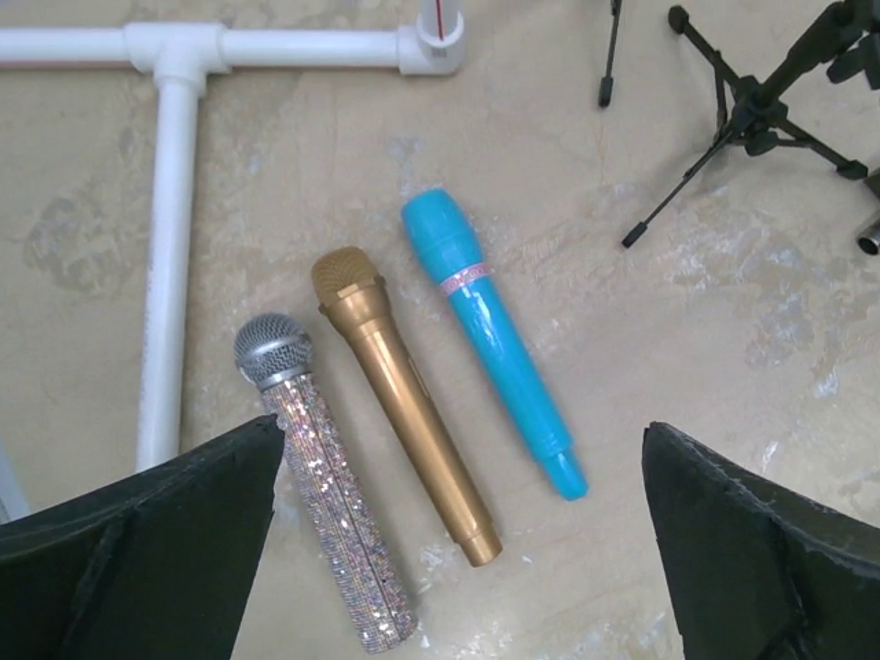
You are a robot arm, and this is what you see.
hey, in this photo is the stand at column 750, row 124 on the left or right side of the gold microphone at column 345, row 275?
right

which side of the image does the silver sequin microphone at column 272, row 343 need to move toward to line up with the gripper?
right

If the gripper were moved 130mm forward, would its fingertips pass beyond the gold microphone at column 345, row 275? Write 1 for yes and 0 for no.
0

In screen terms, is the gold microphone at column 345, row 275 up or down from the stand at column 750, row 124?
down

